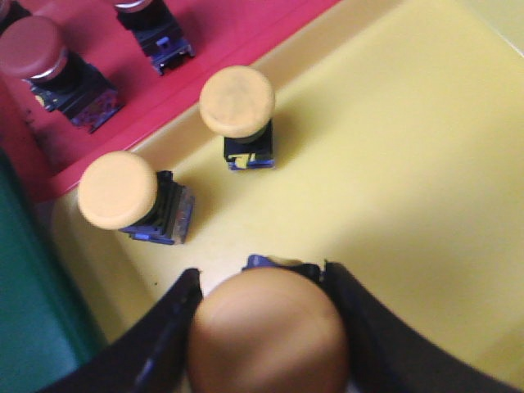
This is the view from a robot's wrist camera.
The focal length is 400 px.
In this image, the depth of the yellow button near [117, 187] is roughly 19 cm.
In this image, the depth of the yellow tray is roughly 25 cm.
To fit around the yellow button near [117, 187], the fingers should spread 4 cm.
